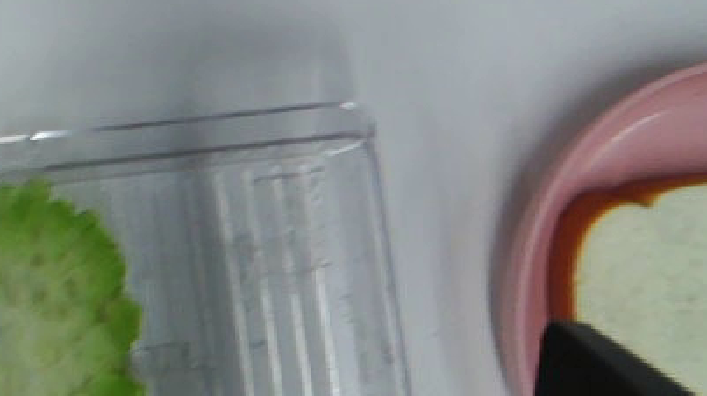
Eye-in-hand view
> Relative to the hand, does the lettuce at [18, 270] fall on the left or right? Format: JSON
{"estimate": "left"}
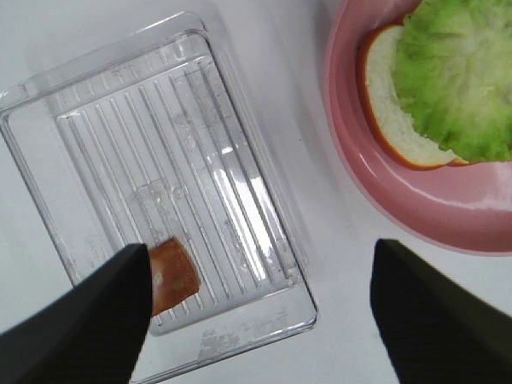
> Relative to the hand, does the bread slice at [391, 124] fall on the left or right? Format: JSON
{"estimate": "right"}
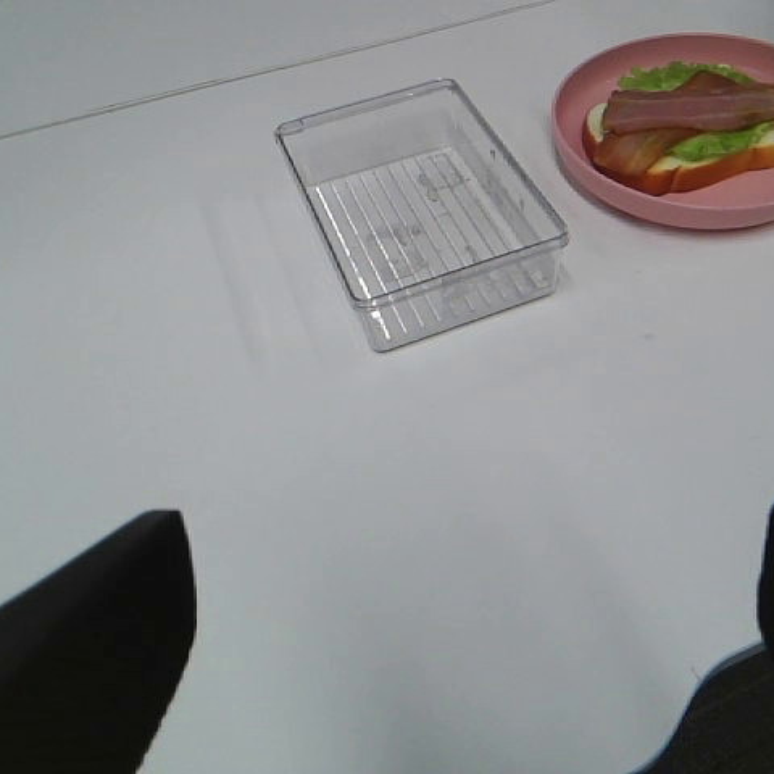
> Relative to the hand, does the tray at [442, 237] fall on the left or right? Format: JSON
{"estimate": "left"}
